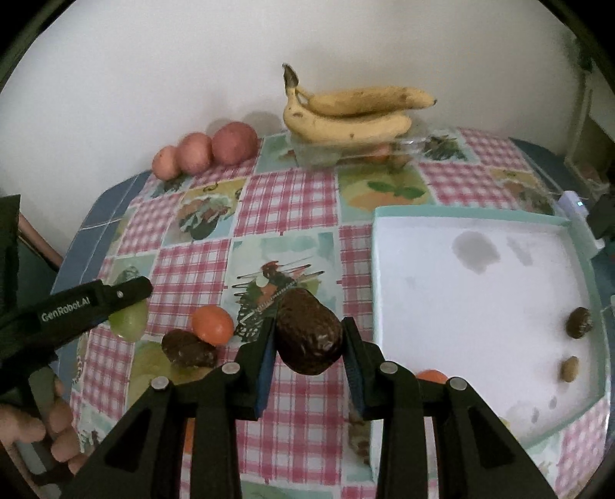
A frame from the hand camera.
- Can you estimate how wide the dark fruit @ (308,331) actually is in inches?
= 1.4
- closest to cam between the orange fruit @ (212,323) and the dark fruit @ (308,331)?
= dark fruit
